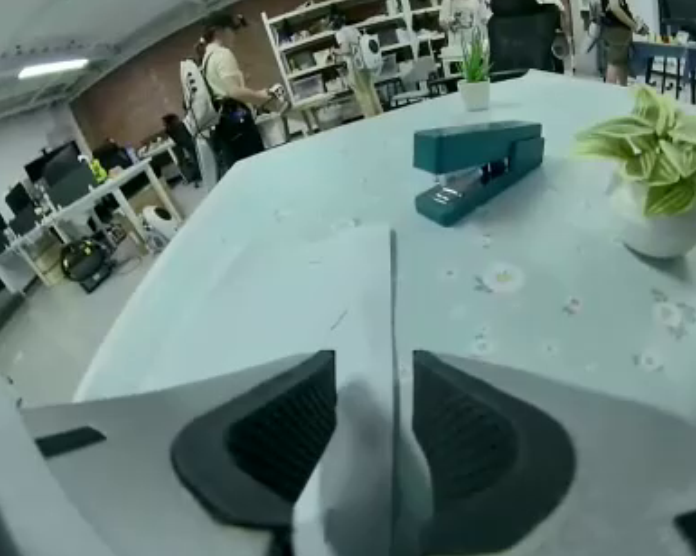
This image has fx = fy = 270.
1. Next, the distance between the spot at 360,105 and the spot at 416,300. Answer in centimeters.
That's roughly 378.9 cm.
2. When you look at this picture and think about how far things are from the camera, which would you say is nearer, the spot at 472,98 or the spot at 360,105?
The spot at 472,98 is closer.
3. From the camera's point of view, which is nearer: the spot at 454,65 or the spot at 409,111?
The nearer one is the spot at 409,111.
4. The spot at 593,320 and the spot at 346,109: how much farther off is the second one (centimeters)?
339.8 cm, approximately.
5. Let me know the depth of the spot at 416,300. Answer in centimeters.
14.6 cm, roughly.
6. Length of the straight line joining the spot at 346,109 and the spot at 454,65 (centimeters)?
Close to 189.8 cm.
